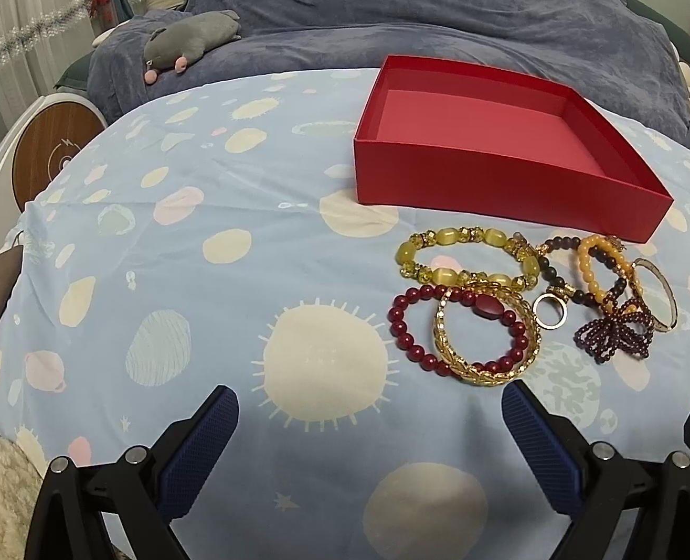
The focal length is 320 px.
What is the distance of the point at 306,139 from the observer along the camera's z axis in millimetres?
282

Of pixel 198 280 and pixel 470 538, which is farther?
pixel 198 280

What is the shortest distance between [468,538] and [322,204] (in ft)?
0.69

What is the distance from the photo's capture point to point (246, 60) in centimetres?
78.0

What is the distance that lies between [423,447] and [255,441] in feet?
0.24

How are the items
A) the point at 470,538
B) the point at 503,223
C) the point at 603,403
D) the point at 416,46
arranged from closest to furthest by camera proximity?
the point at 470,538 → the point at 603,403 → the point at 503,223 → the point at 416,46

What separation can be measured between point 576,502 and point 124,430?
192 millimetres

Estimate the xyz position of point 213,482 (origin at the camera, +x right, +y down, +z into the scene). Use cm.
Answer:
(-6.0, 8.9, 11.4)

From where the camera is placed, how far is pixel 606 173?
231mm

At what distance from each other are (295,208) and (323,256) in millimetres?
52

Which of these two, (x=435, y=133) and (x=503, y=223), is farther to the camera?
(x=435, y=133)

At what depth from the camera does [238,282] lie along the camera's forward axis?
7.18 inches

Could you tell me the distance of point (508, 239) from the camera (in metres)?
0.18

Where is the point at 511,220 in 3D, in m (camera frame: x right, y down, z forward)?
(0.113, -0.042, 0.197)

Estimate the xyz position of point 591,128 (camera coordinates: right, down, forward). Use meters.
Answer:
(0.266, -0.171, 0.249)

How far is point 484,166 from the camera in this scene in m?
0.17

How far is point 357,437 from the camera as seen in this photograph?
125 millimetres

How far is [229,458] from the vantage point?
121mm

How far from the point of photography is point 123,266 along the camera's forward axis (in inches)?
7.93

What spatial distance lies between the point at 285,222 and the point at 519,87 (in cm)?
33.6

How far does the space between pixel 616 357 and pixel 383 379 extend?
0.14 meters

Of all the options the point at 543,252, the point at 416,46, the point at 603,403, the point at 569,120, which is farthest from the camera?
the point at 416,46

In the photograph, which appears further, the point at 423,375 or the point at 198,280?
the point at 198,280
